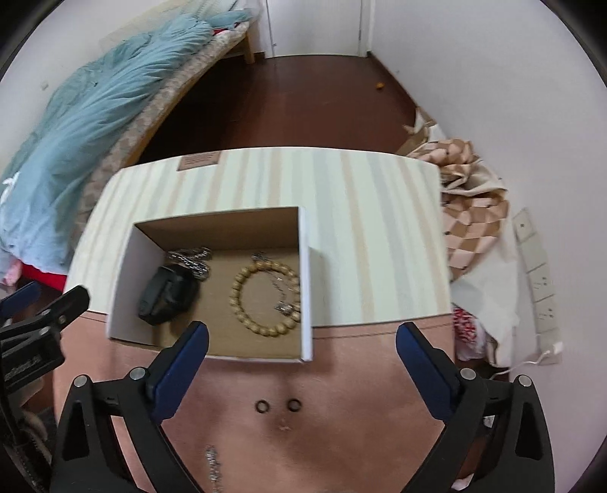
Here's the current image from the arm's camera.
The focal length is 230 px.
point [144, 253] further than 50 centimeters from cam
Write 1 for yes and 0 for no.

0

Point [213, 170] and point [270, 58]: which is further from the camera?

Point [270, 58]

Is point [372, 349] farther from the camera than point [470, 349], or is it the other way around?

Point [470, 349]

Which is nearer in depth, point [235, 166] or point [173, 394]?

Point [173, 394]

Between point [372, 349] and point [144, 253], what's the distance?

25.3 centimeters

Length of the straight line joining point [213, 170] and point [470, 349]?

71.5 centimeters

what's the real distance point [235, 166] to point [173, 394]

30.7 centimeters

